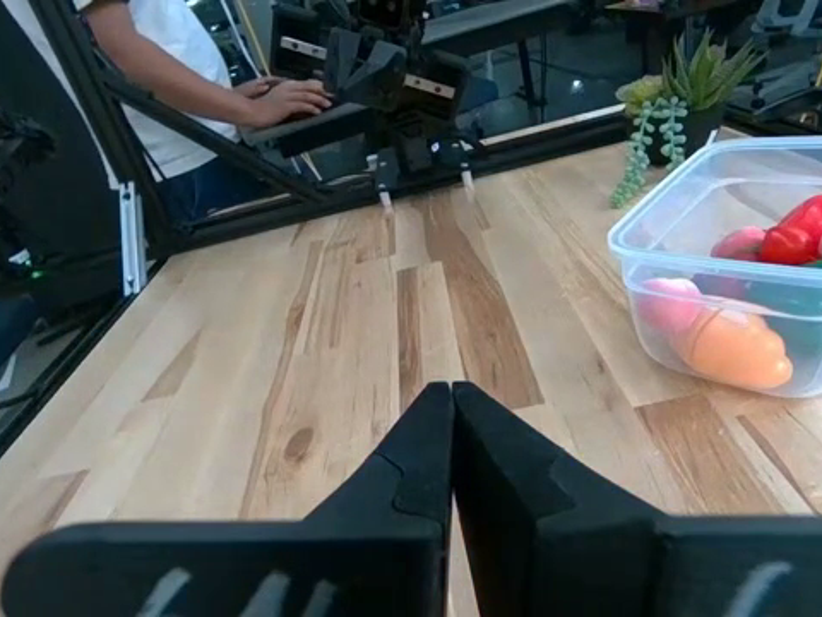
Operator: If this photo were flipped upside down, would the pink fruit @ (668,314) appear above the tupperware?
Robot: yes
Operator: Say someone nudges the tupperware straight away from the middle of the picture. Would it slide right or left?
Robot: right
